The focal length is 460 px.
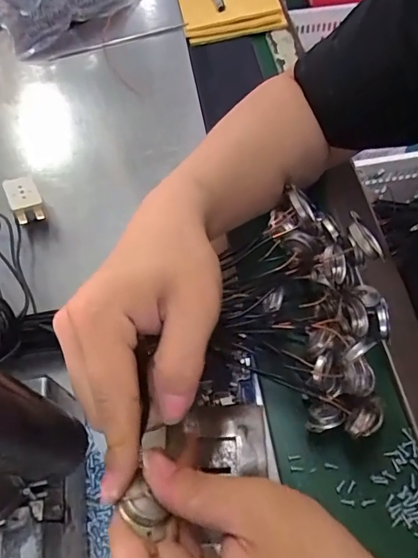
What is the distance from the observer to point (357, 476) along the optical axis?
1.081ft

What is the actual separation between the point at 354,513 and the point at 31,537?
206 mm

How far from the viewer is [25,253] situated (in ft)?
1.40

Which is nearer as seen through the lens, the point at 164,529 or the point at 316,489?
the point at 164,529

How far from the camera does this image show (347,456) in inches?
13.24

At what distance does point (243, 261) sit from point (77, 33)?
16.60 inches

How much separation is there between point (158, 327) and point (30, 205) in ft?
0.80

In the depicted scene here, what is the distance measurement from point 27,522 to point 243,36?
566 millimetres

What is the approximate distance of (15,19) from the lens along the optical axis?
0.55m

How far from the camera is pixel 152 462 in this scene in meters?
0.21

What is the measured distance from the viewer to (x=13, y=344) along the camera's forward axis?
0.34 meters

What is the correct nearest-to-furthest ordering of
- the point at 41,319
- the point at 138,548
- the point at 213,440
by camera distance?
the point at 138,548 → the point at 213,440 → the point at 41,319

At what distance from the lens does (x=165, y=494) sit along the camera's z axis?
0.663ft

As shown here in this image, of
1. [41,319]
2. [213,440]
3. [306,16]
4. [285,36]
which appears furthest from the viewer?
[306,16]

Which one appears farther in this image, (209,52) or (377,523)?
(209,52)

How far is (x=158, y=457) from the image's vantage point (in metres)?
0.21

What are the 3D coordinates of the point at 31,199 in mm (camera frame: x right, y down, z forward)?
(-157, -71, 409)

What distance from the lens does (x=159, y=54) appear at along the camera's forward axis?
0.57 meters

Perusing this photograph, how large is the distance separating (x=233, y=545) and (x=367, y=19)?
0.33 metres

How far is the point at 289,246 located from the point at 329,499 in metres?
0.18

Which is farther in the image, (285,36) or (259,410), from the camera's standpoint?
(285,36)

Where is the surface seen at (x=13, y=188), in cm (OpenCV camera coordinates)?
(-17.5, -8.2, 41.4)

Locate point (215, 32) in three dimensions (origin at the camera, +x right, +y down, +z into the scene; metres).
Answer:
(0.009, -0.316, 0.578)
